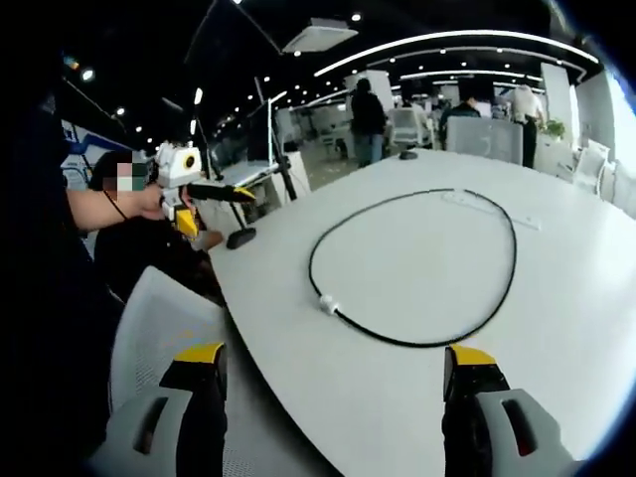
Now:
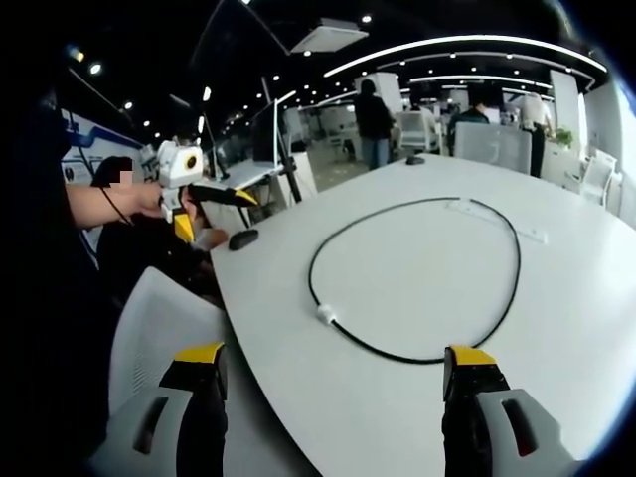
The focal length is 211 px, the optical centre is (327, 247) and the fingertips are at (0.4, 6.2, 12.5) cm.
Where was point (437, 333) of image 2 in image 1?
[435, 320]
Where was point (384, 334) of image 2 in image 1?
[385, 322]
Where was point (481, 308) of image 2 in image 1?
[477, 296]
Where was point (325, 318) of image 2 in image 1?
[328, 308]
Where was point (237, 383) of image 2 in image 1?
[240, 377]
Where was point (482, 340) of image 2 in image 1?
[480, 325]
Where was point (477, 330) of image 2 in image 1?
[474, 317]
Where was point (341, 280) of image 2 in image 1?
[340, 272]
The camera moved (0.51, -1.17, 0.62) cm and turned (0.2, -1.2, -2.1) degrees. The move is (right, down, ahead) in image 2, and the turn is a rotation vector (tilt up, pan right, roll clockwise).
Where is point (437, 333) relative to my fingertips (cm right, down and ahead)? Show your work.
Same point in image 1: (435, 320)
Lens distortion: too large to triangulate
Depth ≈ 23.8 cm
Right of the camera ≈ 14.8 cm
Down from the camera ≈ 11.6 cm
Offset = (right, down, depth) - fingertips = (14.8, 11.6, 23.8) - (0.4, 6.2, 12.5) = (14.4, 5.4, 11.3) cm
Is that point where the fingertips would close? no
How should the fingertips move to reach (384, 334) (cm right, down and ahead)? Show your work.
Same point in image 1: (385, 322)
Lens distortion: too large to triangulate
Depth ≈ 26.2 cm
Right of the camera ≈ 7.7 cm
Down from the camera ≈ 11.8 cm
Offset = (right, down, depth) - fingertips = (7.7, 11.8, 26.2) - (0.4, 6.2, 12.5) = (7.3, 5.6, 13.7) cm
Is that point where the fingertips would close? no
